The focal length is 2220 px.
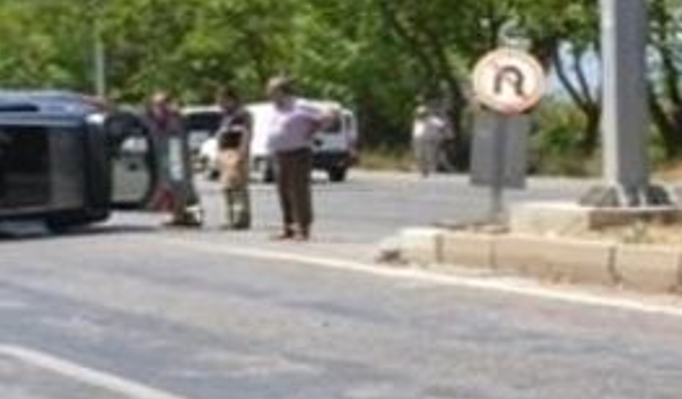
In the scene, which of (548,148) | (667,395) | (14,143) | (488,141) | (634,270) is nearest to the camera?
(667,395)

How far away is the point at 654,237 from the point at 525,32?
1527 inches

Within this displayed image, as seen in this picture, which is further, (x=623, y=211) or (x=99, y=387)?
(x=623, y=211)

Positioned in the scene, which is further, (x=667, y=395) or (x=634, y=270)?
(x=634, y=270)

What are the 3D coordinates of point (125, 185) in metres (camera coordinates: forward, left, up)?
(25.86, 2.51, 0.17)

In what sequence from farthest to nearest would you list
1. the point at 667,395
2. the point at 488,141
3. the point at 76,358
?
the point at 488,141, the point at 76,358, the point at 667,395

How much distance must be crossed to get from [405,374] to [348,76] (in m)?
45.4

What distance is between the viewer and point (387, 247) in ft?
61.6

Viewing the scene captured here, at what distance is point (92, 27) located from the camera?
7182 cm

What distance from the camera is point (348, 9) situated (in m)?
54.4

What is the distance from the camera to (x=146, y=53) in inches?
2719

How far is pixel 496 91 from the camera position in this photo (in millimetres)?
18820

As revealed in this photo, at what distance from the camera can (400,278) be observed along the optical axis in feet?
55.3

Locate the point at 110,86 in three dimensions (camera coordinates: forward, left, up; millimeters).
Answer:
(72873, 7582, 3709)

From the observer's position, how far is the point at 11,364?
12.3m

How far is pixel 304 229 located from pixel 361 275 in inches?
205

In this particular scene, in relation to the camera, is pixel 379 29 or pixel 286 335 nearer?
pixel 286 335

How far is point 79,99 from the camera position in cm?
2573

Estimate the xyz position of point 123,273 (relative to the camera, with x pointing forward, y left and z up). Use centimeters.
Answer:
(1850, 182, -62)

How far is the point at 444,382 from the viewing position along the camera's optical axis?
10.9 meters

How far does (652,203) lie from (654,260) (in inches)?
73.2

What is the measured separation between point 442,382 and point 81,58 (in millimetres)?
65618

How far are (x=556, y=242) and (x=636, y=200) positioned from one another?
923mm
